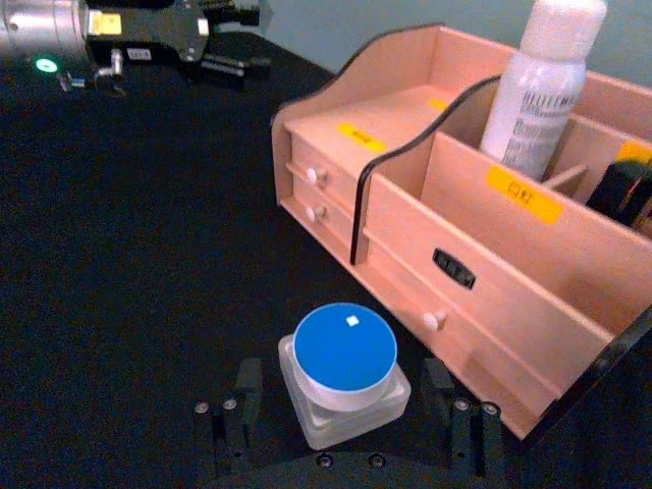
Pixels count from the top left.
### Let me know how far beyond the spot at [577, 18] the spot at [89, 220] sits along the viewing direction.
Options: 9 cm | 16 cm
16 cm

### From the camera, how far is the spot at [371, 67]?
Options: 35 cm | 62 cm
35 cm

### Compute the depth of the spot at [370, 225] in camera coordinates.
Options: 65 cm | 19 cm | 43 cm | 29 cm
29 cm

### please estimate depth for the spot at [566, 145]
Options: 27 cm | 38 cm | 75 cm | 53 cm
27 cm

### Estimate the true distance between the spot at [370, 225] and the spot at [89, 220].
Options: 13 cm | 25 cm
25 cm

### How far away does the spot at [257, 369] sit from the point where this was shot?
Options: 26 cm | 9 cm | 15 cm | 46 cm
15 cm

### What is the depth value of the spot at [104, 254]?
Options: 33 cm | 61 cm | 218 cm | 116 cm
33 cm

